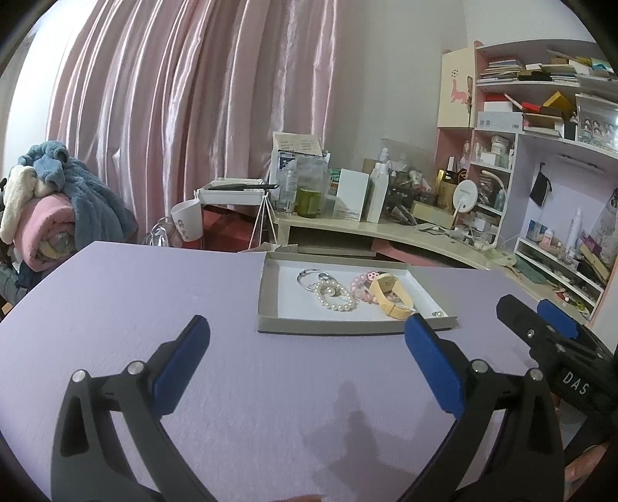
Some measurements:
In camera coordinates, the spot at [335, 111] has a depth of 99 cm.
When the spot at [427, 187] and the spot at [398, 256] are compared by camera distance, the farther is the spot at [427, 187].
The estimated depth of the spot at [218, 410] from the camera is 17 cm.
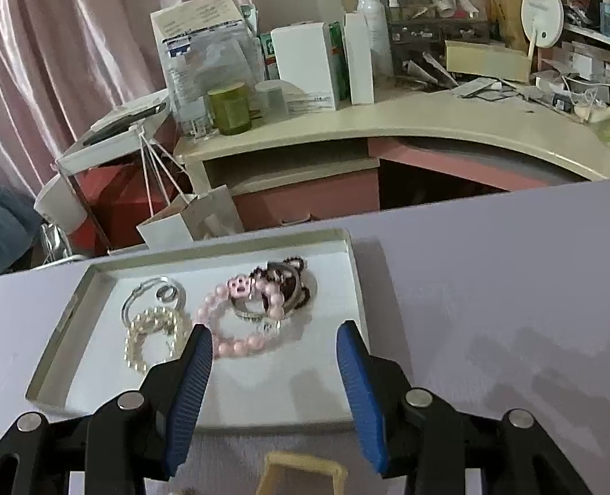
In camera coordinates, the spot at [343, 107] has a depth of 70 cm.
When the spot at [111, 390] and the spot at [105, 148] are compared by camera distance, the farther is the spot at [105, 148].
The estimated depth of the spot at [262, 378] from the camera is 26 cm.
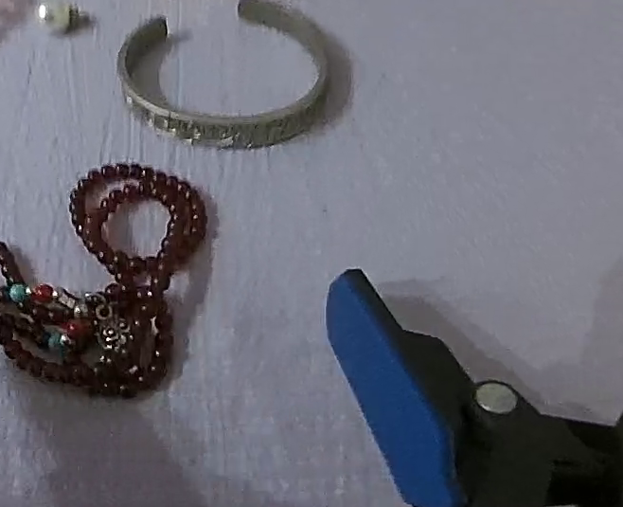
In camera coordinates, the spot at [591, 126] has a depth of 18 cm.
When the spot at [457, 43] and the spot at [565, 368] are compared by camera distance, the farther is the spot at [457, 43].
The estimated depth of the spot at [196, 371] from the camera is 12 cm.
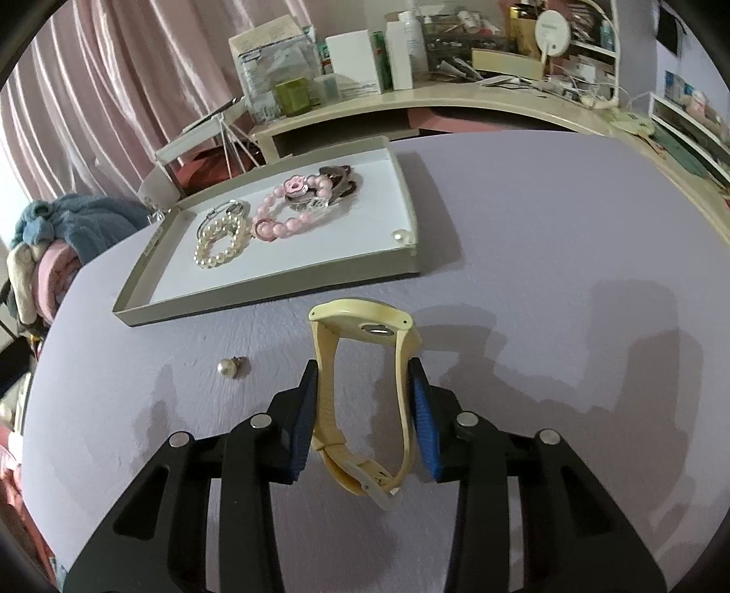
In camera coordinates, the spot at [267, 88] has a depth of 51 cm.
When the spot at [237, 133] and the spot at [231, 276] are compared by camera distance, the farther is the spot at [237, 133].
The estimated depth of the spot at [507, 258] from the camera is 17 cm.
